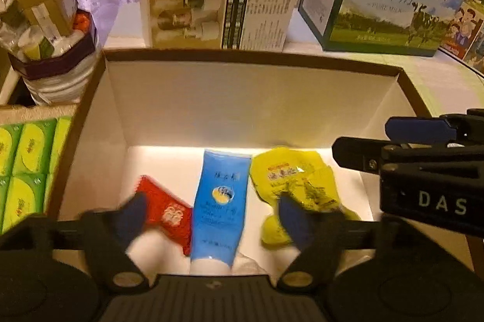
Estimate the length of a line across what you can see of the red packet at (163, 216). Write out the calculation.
Actual size ≈ 3.2 cm
Opposite edges: (155, 228), (178, 197)
Size in the image = √((178 - 155)² + (228 - 197)²) = 39 px
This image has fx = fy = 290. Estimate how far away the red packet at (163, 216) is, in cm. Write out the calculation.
Depth = focal length × actual size / size in the image = 290 × 3.2 / 39 = 23.8 cm
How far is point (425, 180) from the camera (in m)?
0.080
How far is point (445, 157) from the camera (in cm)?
8.8
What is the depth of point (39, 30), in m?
0.683
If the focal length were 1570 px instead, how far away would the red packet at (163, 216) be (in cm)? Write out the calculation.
Depth = focal length × actual size / size in the image = 1570 × 3.2 / 39 = 128.8 cm
